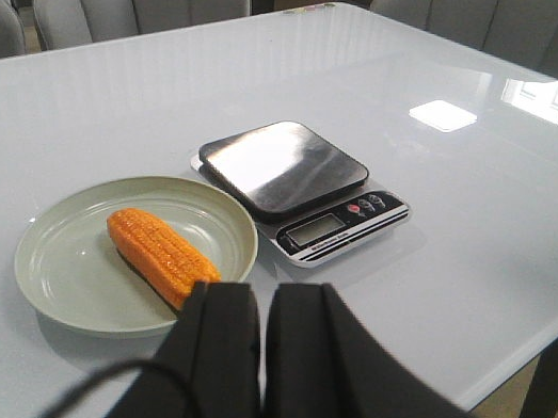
**Question:** What is the distance between the camera and point (177, 298)?
A) 75.4 cm
B) 38.5 cm
**Answer:** B

**Question:** Let me know the depth of point (340, 413).
A) 3.8 cm
B) 7.9 cm
C) 16.6 cm
**Answer:** B

**Question:** How far away does point (205, 294) sit from the point where this was shot?
A) 27.4 cm
B) 17.0 cm
C) 10.5 cm
D) 6.5 cm
**Answer:** C

**Question:** Can you tell how far point (197, 195) is from the camera?
A) 51.1 cm
B) 24.2 cm
C) 226.8 cm
D) 107.6 cm
**Answer:** A

